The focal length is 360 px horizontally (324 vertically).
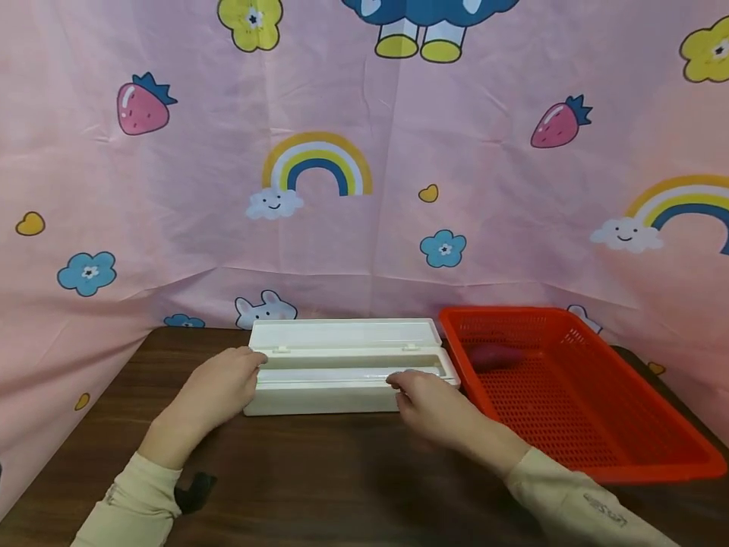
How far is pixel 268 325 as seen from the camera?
64.4cm

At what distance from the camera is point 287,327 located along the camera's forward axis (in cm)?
64.3

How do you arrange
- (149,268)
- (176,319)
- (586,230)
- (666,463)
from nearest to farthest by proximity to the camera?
(666,463) → (149,268) → (586,230) → (176,319)

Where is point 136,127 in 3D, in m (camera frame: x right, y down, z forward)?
(-0.332, -0.236, 0.510)

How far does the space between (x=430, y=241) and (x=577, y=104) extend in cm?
31.0

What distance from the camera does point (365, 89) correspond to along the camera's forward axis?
52.9 centimetres

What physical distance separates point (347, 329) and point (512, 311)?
322mm

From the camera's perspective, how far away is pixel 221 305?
0.74 meters

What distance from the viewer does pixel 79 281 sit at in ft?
1.69

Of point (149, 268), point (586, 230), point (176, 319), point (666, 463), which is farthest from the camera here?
point (176, 319)

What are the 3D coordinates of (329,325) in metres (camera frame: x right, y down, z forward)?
(-0.066, 0.108, 0.670)

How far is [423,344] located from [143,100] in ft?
1.98

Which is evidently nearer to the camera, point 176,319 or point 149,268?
point 149,268

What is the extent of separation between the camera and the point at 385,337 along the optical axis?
0.66m

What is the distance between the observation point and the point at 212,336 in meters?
0.75

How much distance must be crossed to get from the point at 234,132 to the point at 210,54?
11.2cm

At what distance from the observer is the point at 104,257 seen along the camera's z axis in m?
0.54

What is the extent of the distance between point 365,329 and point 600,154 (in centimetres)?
49.9

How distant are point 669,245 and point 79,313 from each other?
92.4 centimetres

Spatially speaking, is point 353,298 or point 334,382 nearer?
point 334,382

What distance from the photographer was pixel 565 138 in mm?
594

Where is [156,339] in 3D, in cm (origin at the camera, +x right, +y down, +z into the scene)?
(-42.7, 15.1, 72.3)
